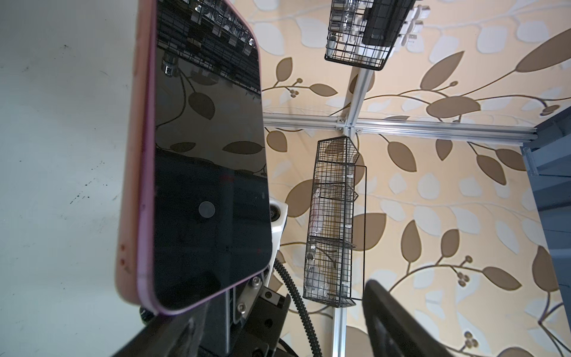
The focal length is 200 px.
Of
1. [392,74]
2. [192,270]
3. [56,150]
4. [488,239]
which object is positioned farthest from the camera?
[488,239]

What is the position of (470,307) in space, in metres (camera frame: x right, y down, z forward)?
(0.464, 0.302, 0.496)

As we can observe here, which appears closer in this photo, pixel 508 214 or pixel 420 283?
pixel 420 283

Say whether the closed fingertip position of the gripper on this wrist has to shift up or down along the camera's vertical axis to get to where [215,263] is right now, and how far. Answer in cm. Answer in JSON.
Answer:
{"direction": "up", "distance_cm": 1.7}

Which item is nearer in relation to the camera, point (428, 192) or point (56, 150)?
point (56, 150)

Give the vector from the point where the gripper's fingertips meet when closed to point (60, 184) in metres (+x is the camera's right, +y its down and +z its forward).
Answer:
(-0.280, -0.043, 0.153)

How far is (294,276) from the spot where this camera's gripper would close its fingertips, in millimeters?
524

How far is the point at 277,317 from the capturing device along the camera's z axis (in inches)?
6.38

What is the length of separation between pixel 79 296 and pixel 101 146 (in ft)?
0.661

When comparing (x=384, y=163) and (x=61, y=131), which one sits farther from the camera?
(x=384, y=163)

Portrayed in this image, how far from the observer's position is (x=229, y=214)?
9.5 centimetres

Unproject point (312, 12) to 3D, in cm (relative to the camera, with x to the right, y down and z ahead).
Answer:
(5.8, -31.8, 40.9)

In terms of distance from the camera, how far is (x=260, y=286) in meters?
0.164

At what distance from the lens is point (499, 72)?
1.513 feet

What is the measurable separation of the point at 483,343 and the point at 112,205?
0.825m

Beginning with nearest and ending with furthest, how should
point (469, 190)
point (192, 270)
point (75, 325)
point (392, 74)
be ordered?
point (192, 270) < point (75, 325) < point (392, 74) < point (469, 190)

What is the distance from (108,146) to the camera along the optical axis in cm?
30.0

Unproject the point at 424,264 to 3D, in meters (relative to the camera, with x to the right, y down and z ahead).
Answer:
(0.377, 0.220, 0.538)

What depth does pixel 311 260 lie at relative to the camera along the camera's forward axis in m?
0.447

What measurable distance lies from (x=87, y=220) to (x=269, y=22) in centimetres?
47.7

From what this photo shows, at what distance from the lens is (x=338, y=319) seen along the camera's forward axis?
49.9 centimetres

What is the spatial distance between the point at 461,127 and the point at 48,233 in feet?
3.120

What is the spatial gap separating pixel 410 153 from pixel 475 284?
367 mm

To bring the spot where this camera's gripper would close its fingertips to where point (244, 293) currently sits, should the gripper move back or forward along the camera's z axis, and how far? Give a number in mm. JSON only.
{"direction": "forward", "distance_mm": 52}

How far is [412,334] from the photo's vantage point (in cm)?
6.2

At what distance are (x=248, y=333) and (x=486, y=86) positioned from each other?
713 mm

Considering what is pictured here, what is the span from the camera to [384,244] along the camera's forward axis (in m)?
0.565
